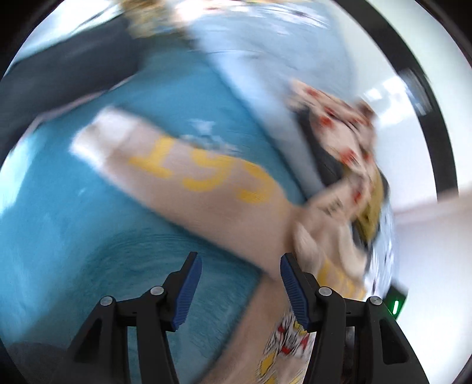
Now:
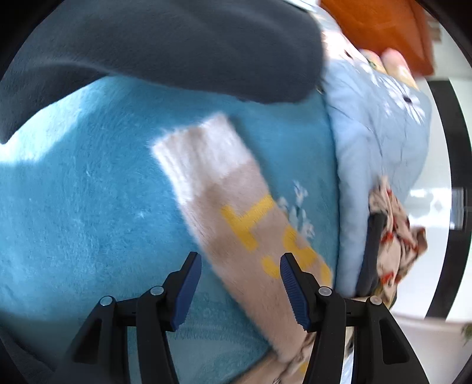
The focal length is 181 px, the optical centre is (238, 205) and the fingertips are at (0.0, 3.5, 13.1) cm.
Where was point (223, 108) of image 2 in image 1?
[108, 103]
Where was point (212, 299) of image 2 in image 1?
[156, 232]
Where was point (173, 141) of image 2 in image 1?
[80, 139]
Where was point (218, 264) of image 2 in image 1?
[146, 198]
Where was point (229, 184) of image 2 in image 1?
[128, 143]
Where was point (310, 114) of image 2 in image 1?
[187, 69]
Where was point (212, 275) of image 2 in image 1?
[146, 210]
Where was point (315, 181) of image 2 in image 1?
[218, 112]
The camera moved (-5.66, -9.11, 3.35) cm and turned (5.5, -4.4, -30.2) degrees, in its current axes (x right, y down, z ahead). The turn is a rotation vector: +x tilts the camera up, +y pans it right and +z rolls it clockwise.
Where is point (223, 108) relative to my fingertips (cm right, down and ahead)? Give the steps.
Same point in image 1: (108, 103)
Lens distortion: too large to triangulate
Estimated depth ~ 17.0 cm
Right of the camera ~ -1.6 cm
Down from the camera ~ -10.2 cm
From the fingertips = (right, down, depth) - fingertips = (-1.6, -10.2, 17.0) - (0.0, 3.5, 13.1) = (-1.6, -13.7, 3.9) cm
If I closed now, would that point be between the fingertips? no
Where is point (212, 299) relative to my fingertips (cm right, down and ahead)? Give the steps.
Same point in image 1: (156, 232)
Lens distortion: too large to triangulate
Estimated depth ~ 14.5 cm
Right of the camera ~ -2.3 cm
Down from the camera ~ 8.4 cm
From the fingertips = (right, down, depth) - fingertips = (-2.3, 8.4, 14.5) - (0.0, 3.5, 13.1) = (-2.3, 4.9, 1.4) cm
If I closed now, would that point be between the fingertips? no
